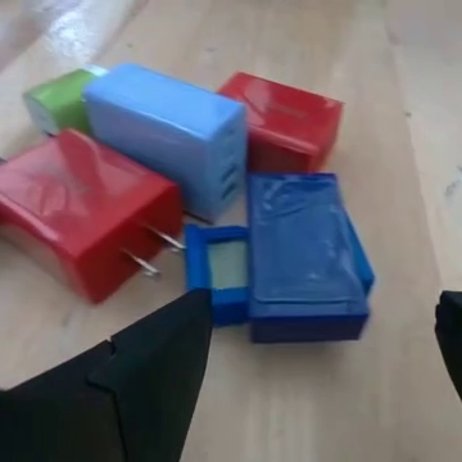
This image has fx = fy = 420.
Planning a pinch grasp on the dark blue block at <307, 300>: how wide is it? A rough figure will do. Answer: about 0.03 m
What's the minimum gripper opening that fits around the red block at <69, 199>? A rough figure will do. Answer: about 0.06 m
What's the camera depth reading for the dark blue block at <307, 300>? A rough figure will do. Answer: about 0.12 m
